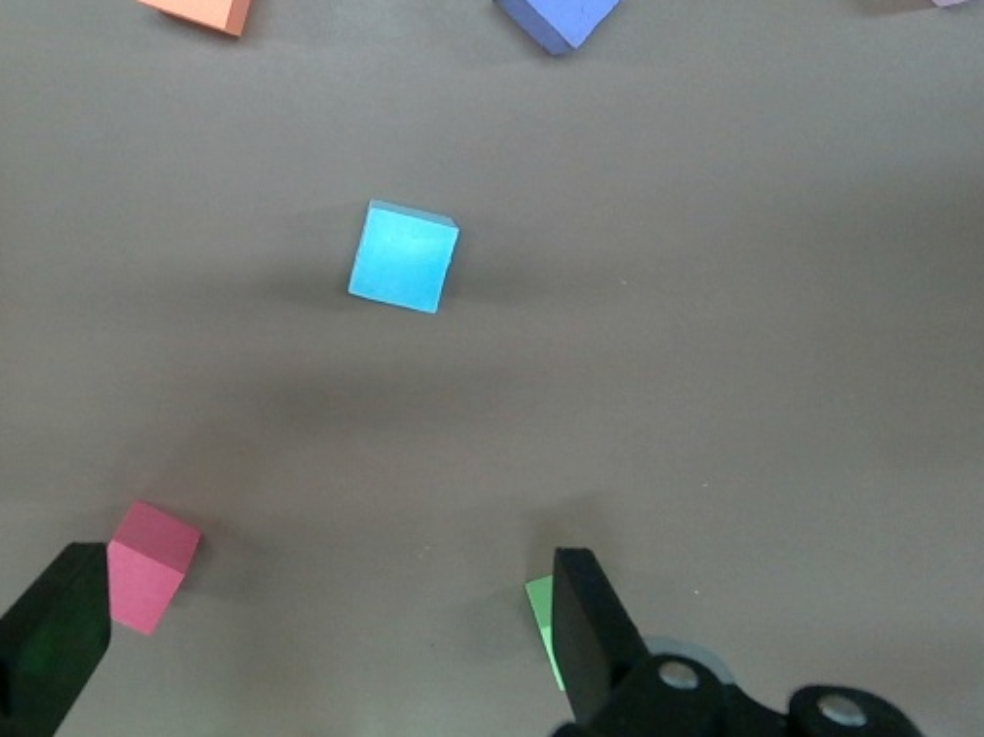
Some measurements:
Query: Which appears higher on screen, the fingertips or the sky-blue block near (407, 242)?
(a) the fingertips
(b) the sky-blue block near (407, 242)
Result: b
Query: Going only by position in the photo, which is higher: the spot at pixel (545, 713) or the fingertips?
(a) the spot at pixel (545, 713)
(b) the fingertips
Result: b
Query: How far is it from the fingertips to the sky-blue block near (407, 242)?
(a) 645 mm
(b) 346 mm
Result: b
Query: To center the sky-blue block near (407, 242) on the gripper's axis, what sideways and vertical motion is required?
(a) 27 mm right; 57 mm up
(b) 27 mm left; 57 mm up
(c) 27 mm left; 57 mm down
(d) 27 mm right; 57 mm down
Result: a
